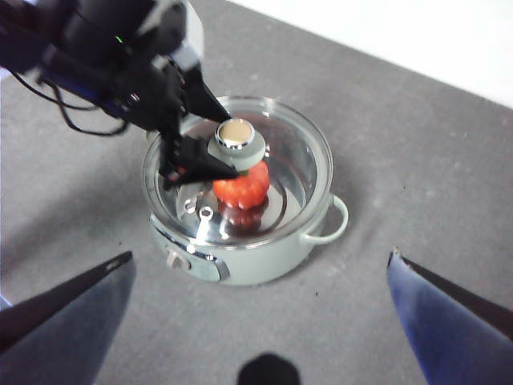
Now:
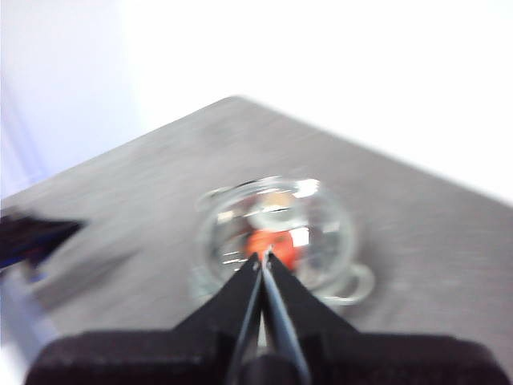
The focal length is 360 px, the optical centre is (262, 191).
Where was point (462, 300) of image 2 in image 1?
[440, 211]
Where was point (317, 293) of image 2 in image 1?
[294, 234]
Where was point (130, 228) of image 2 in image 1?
[69, 166]
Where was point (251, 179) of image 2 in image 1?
hidden
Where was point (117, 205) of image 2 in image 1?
[48, 140]
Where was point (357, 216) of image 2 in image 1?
[329, 128]
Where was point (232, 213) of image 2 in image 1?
hidden
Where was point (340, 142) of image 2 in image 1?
[304, 37]
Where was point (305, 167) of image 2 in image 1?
[267, 72]
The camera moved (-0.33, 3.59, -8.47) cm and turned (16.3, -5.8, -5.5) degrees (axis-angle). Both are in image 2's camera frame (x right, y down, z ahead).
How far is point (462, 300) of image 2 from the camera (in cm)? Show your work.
In image 1: (440, 211)
Lens distortion: small
Without the rotation = (440, 211) rotated by (-16.3, 5.8, 5.5) degrees = (494, 345)
Shift in y = 345 - 300 = 45 px
Pixels from centre = 345 - 191 = 154 px
Depth = (focal length * move down - pixels from centre * move ahead) / shift = (360 * 3.59 - 154 * (-8.47)) / 45 = (1292.4 - (-1304.38)) / 45 = 2596.78 / 45 = 57.7 cm
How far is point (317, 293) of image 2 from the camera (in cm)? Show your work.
In image 1: (294, 234)
Lens distortion: small
Without the rotation = (294, 234) rotated by (-16.3, 5.8, 5.5) degrees = (326, 351)
Shift in y = 351 - 293 = 58 px
Pixels from centre = 351 - 191 = 160 px
Depth = (focal length * move down - pixels from centre * move ahead) / shift = (360 * 3.59 - 160 * (-8.47)) / 58 = (1292.4 - (-1355.2)) / 58 = 2647.6 / 58 = 45.6 cm
